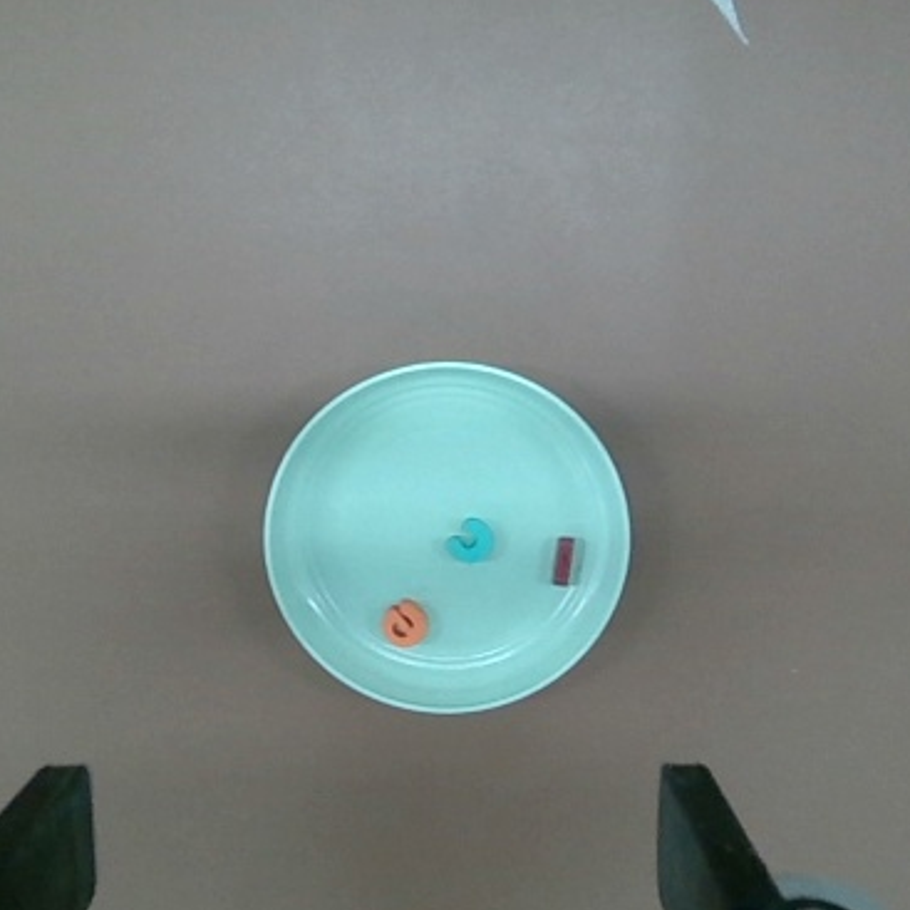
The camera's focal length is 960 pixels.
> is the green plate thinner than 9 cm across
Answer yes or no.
No.
